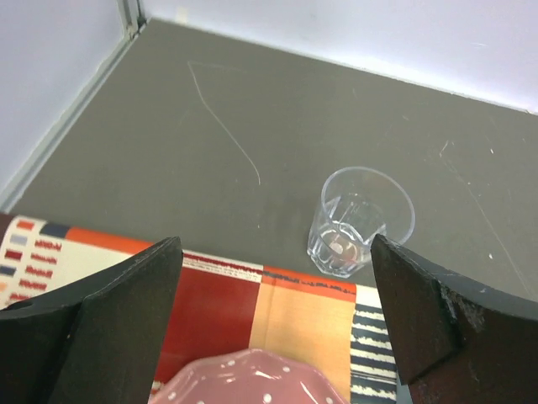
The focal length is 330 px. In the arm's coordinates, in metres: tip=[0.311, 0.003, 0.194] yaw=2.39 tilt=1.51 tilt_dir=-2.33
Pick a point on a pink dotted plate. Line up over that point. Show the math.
Pink dotted plate: at (247, 376)
Where the gripper would land: (244, 339)
Error right in the picture ≈ 0.004 m
Error up in the picture ≈ -0.031 m
Picture right, in the arm's axes = (cos(yaw), sin(yaw)) = (cos(2.39), sin(2.39)) = (-0.731, 0.683)
Picture up, in the arm's axes = (-sin(yaw), cos(yaw)) = (-0.683, -0.731)
Move = error right × picture right + error up × picture up = 0.004 × (-0.731, 0.683) + (-0.031) × (-0.683, -0.731) = (0.018, 0.025) m
Goal = tip + move = (0.311, 0.003) + (0.018, 0.025) = (0.329, 0.028) m
Length of the move = √(0.018² + 0.025²) = 0.031 m
Lined up to begin with (within 0.02 m)? 0.031 ≥ 0.02, so no
